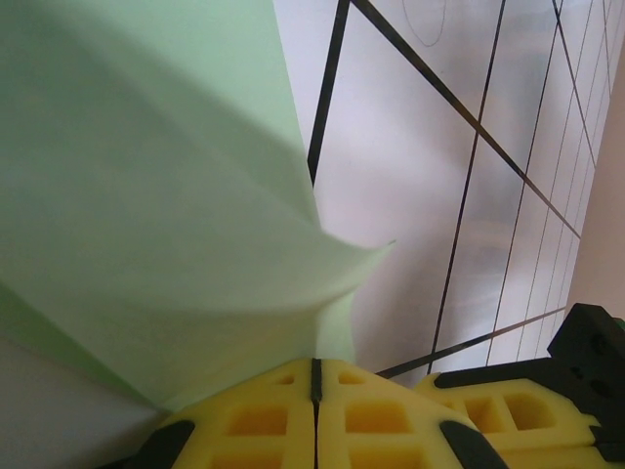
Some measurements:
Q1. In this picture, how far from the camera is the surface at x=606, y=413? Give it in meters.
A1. About 0.099 meters from the camera.

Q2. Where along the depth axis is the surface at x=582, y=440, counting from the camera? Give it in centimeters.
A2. Roughly 9.2 centimeters from the viewpoint.

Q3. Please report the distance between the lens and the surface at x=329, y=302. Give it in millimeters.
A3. I'd say 99 millimeters.

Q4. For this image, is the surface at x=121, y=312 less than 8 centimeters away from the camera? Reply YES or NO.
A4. YES

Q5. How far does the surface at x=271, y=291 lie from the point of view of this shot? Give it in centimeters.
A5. Around 8.2 centimeters.

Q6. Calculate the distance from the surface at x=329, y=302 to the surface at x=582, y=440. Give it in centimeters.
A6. Looks like 6.9 centimeters.

